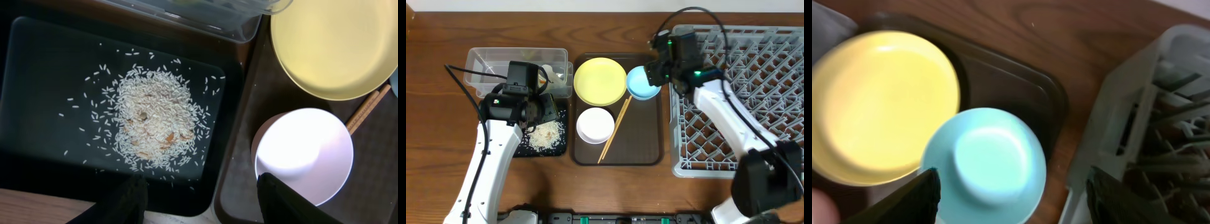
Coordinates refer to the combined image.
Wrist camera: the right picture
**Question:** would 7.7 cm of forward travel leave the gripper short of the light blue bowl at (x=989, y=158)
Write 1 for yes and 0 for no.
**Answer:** 1

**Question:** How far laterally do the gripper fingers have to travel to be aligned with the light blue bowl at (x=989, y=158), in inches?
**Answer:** left: 0.9 in

